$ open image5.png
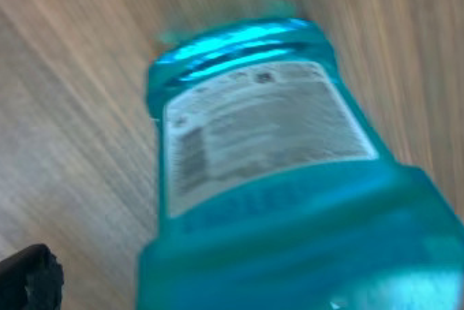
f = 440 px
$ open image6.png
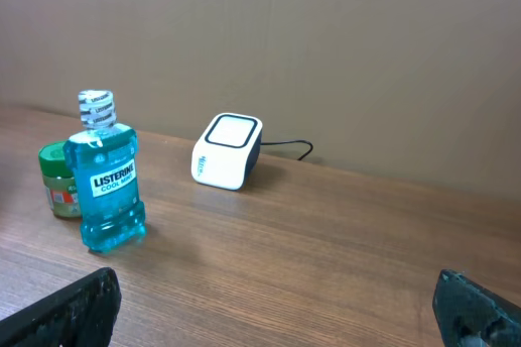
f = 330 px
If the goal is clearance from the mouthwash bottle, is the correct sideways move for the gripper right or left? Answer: right
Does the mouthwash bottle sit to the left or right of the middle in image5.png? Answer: right
